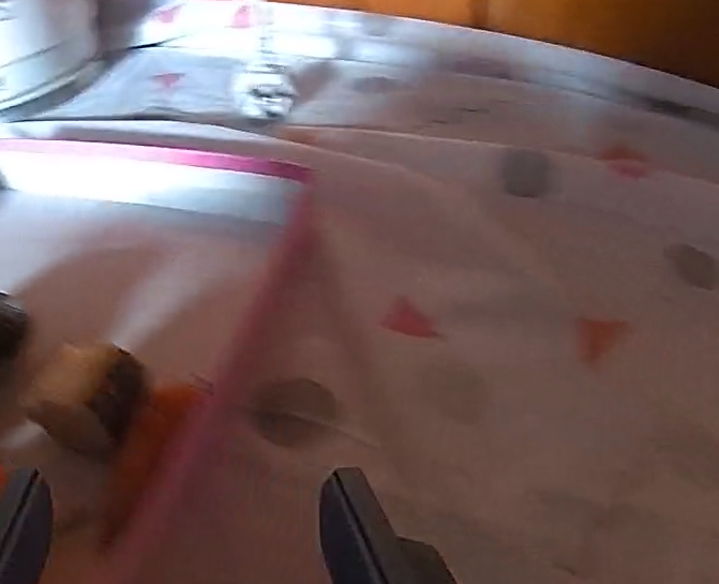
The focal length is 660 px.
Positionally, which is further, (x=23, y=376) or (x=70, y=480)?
(x=23, y=376)

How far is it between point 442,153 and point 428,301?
10.0 cm

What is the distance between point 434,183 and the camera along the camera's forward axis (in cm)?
31.9

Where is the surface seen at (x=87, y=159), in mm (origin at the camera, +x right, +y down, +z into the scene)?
(-130, -66, 297)

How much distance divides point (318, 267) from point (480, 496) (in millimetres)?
119

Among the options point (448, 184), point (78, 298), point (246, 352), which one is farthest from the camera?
point (448, 184)

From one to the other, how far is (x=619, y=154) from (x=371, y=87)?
0.163m

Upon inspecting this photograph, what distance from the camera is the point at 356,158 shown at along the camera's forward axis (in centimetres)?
32.0

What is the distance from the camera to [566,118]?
0.389m

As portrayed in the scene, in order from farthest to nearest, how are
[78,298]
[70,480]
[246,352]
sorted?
[78,298] → [246,352] → [70,480]

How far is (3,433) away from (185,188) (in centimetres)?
14.2

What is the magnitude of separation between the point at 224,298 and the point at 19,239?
112 millimetres

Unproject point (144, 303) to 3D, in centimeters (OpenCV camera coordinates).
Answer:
(-8.5, 0.5, 25.2)

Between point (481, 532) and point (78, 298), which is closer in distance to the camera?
point (481, 532)

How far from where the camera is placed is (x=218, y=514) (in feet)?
0.615

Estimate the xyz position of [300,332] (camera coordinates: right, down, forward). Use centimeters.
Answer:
(-2.2, 1.5, 24.8)

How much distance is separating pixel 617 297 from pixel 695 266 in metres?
0.058

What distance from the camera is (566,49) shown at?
0.422 m

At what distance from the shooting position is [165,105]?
391mm

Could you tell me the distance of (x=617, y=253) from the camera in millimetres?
302

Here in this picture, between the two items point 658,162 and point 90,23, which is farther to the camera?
point 90,23

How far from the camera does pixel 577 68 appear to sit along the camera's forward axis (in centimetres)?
42.5

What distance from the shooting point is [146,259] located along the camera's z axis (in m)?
0.272
